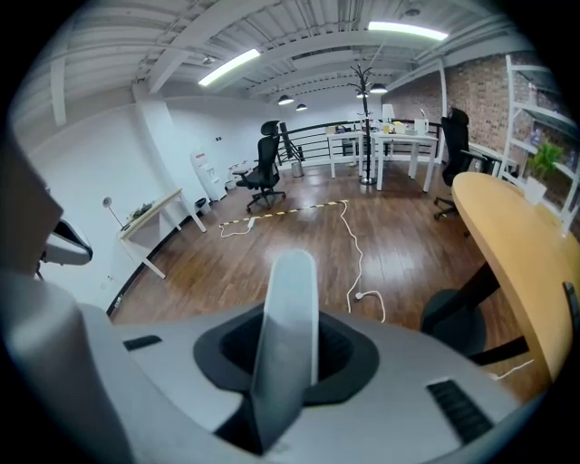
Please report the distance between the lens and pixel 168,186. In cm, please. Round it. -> 200 cm.
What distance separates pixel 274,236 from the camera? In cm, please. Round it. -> 144 cm.
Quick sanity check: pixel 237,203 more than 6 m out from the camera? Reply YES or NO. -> NO.
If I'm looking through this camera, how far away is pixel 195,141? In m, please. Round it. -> 2.32 m.
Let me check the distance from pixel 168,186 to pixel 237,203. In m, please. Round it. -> 1.45 m.
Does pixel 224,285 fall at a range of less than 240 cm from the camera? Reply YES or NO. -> YES.
